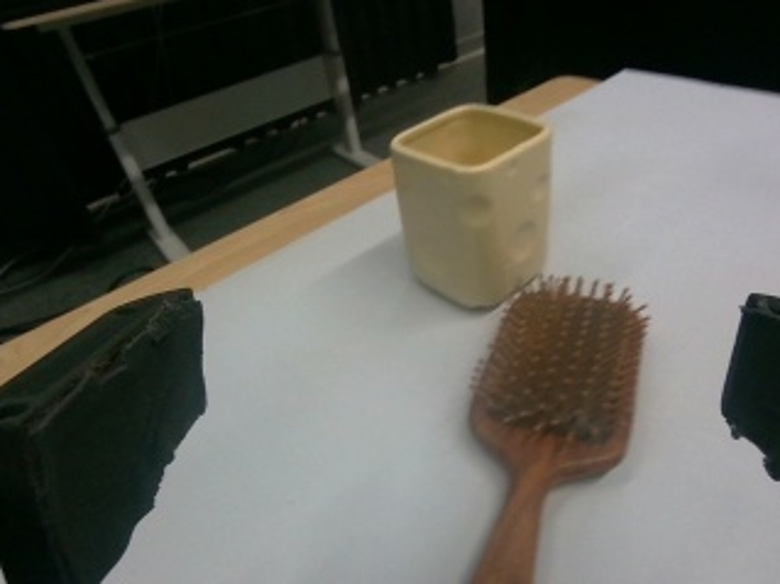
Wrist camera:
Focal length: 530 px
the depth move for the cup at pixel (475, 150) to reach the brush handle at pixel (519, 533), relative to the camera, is closer
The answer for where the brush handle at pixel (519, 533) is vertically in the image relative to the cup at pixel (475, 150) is down.
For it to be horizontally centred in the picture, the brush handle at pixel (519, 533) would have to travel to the left.
